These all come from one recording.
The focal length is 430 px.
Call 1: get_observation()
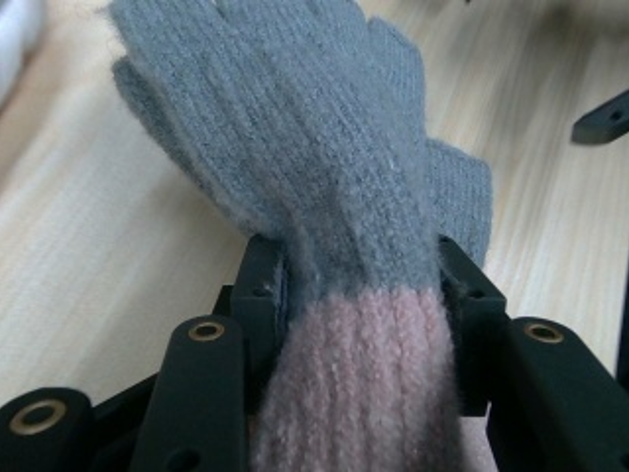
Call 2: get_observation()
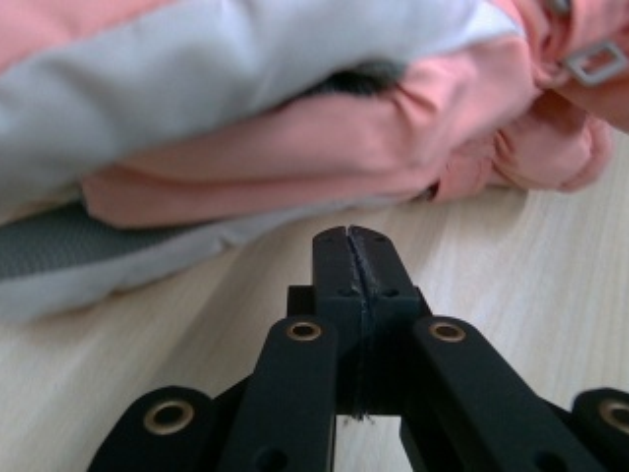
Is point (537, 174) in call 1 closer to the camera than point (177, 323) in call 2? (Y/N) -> N
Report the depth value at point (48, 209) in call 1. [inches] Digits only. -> 5.3
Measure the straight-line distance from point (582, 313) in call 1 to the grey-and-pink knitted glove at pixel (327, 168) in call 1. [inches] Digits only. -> 5.9
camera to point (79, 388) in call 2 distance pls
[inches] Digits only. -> 4.5
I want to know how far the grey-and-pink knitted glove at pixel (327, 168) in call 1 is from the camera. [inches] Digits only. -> 3.3
